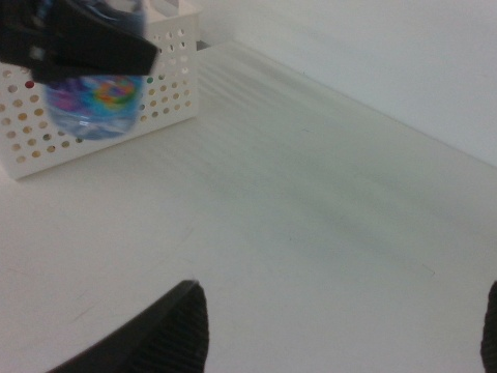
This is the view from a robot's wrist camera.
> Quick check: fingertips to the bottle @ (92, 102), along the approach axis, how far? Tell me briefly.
Along the tool axis, the bottle @ (92, 102) sits beyond the tool tip by 8.1 in.
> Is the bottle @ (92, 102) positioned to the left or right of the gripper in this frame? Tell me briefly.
The bottle @ (92, 102) lies to the gripper's left.
